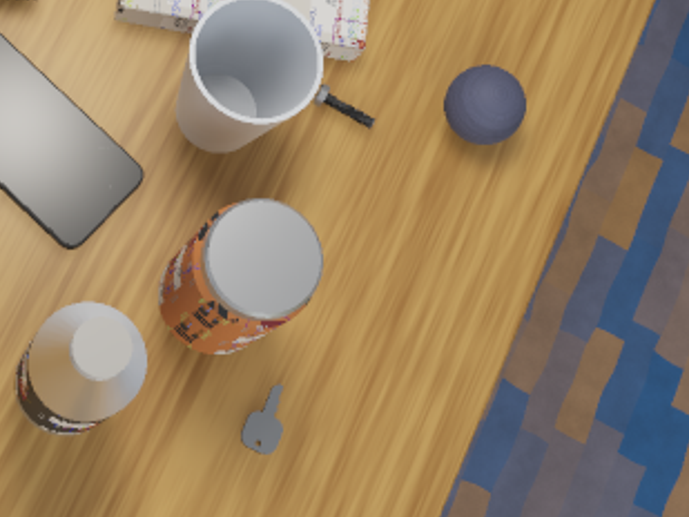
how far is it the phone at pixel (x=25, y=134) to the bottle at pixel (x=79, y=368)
About 225 millimetres

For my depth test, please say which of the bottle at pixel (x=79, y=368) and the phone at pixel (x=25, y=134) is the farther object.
The phone

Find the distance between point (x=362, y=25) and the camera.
About 936 millimetres

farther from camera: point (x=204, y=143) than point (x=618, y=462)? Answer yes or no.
No

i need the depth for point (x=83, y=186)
About 880 millimetres

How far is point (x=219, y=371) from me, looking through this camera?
About 892 millimetres

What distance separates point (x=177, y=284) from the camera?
About 824 millimetres

